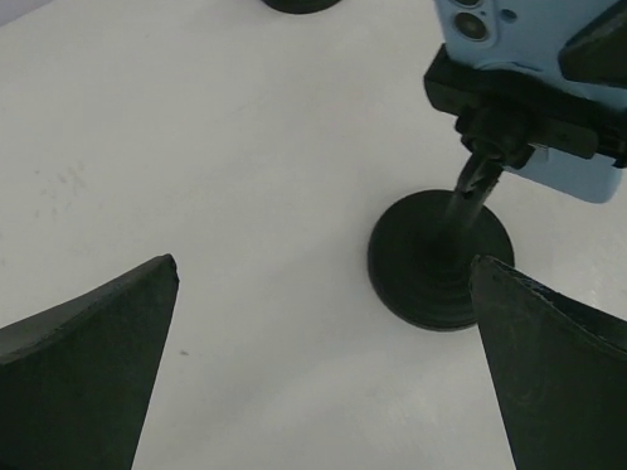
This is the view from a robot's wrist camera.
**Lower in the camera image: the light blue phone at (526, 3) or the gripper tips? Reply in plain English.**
The gripper tips are lower in the camera image.

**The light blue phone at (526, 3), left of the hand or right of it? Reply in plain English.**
The light blue phone at (526, 3) is positioned to the gripper's right.

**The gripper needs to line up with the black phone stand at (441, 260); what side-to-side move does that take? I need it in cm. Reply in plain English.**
The lateral offset of the black phone stand at (441, 260) from the gripper fingertips is 8.7cm to the right.

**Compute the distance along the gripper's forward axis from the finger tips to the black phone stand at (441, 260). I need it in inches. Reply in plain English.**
The approach depth from the fingertips to the black phone stand at (441, 260) is about 5.0in.

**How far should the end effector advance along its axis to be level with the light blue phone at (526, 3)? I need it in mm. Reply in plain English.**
To be level with the light blue phone at (526, 3), the gripper must still advance 76mm.

